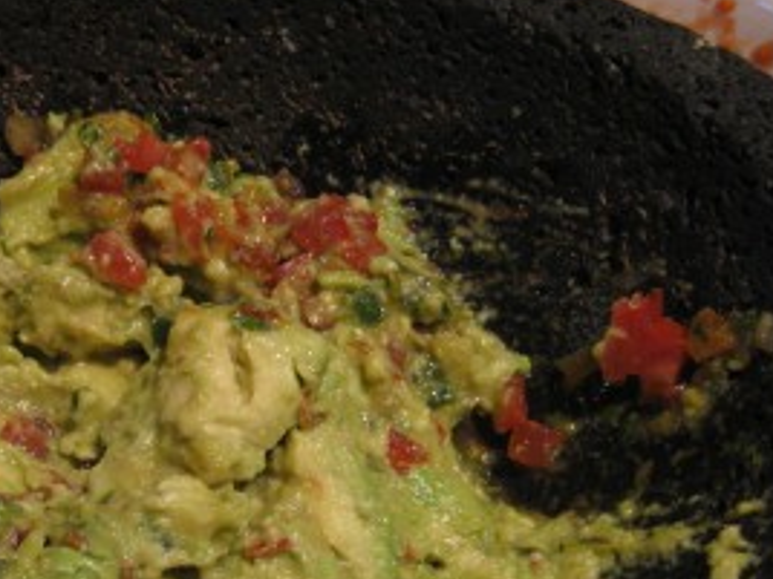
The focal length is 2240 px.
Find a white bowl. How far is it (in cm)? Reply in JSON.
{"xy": [742, 33], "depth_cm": 39.4}
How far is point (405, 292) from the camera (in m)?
0.329
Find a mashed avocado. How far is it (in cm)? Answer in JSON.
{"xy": [174, 502], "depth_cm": 29.0}
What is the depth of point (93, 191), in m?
0.322
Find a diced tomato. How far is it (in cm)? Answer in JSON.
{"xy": [644, 344], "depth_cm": 31.4}
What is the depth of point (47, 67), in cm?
33.5
